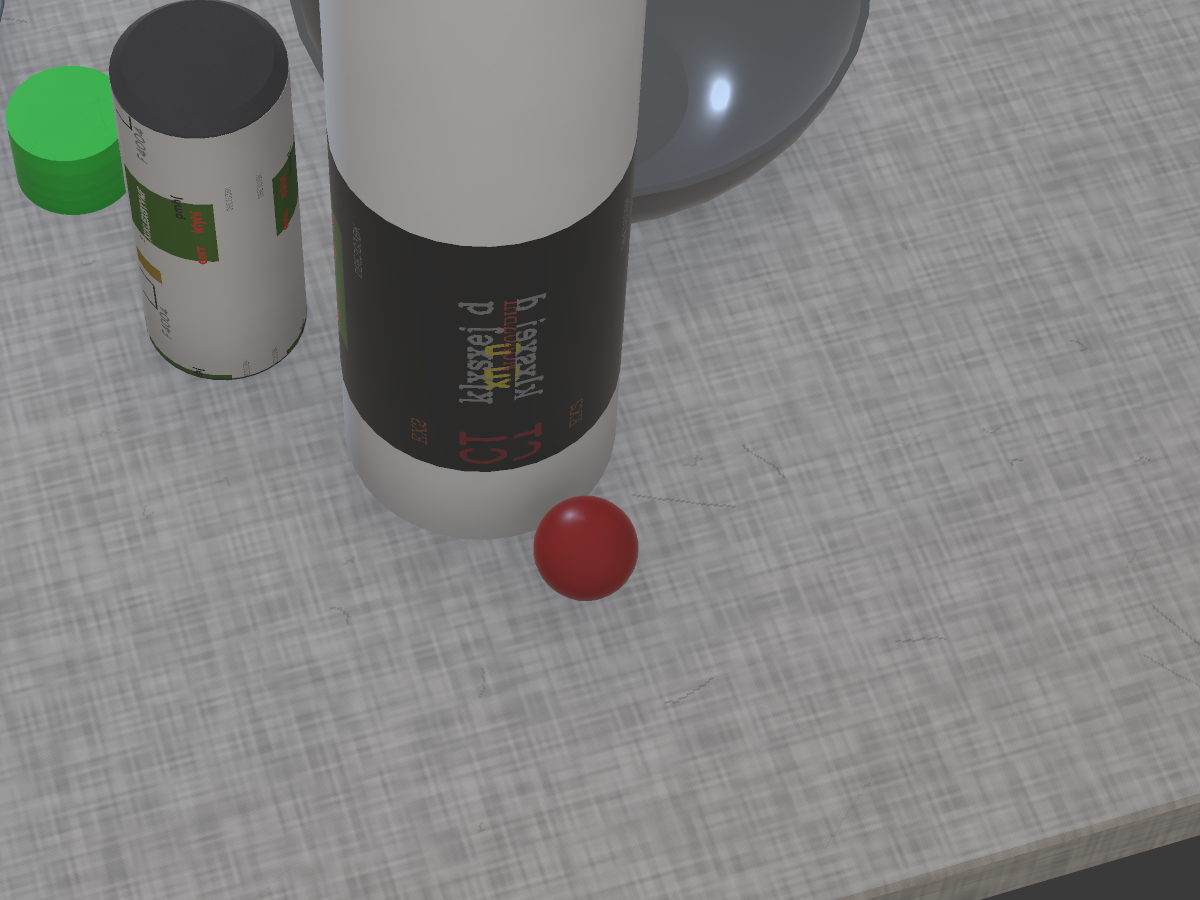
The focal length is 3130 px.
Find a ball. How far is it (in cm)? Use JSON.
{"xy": [585, 548], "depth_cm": 95.6}
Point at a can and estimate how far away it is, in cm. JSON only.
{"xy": [211, 185], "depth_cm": 93.1}
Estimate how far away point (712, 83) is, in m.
1.090
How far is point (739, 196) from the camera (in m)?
1.071
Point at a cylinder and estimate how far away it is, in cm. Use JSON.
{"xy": [66, 140], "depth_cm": 103.6}
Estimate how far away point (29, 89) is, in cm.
104.8
